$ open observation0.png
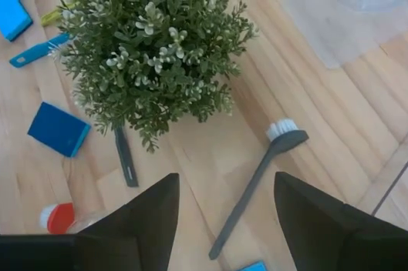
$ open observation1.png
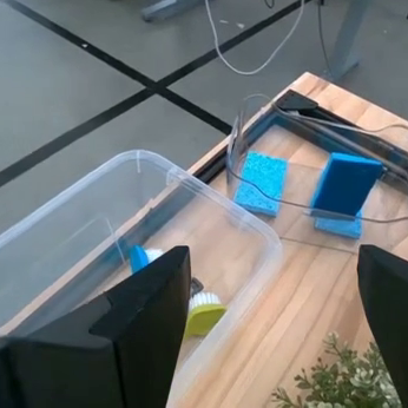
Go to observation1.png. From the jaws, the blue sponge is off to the right as seen in the photo.
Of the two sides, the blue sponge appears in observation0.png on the left.
